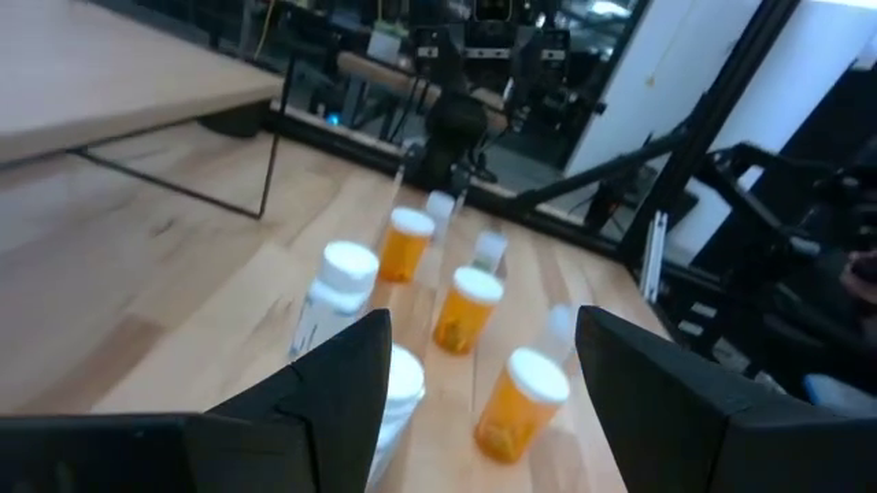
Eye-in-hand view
Would shifting the white cap located at <537, 375> to the right, in the camera's view, reduce its clearance from the white bottle located at <339, 292>? Answer: no
In pixel coordinates where y counts downward from the top row, which of the white cap located at <537, 375> or the white bottle located at <339, 292> has the smaller y value? Answer: the white bottle
False or true: from the camera, it is false that the white cap located at <537, 375> is right of the white bottle located at <339, 292>? Answer: false
If you index the photo as a matrix with rows counted from the top, does the white bottle located at <339, 292> sit in an earlier row than the white cap located at <537, 375>? Answer: yes
